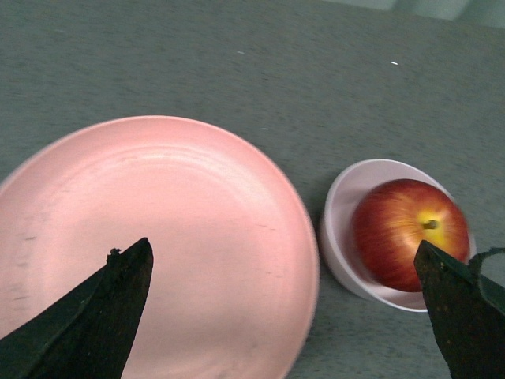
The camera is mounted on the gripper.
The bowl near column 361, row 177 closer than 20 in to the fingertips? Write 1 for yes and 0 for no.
1
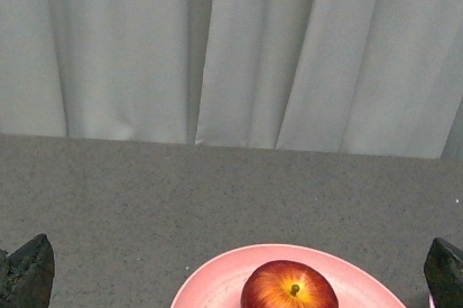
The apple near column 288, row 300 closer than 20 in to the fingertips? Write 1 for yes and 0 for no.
1
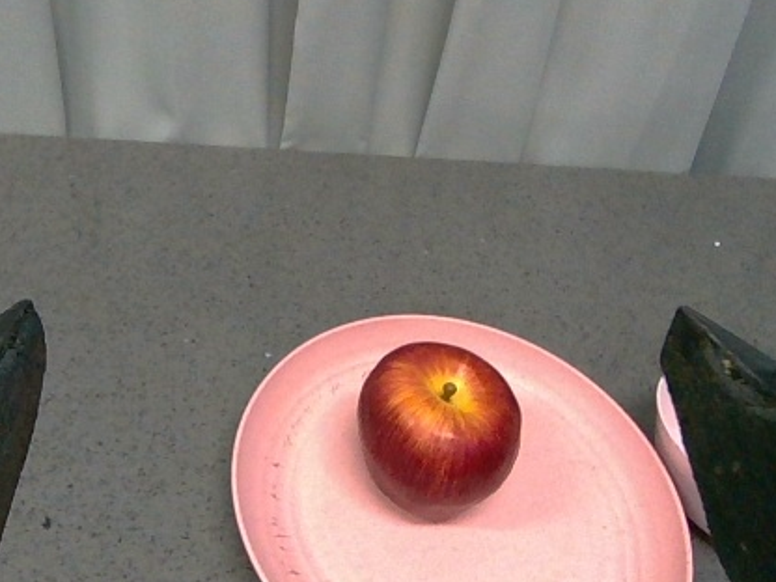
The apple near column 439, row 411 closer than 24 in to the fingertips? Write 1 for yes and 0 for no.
1
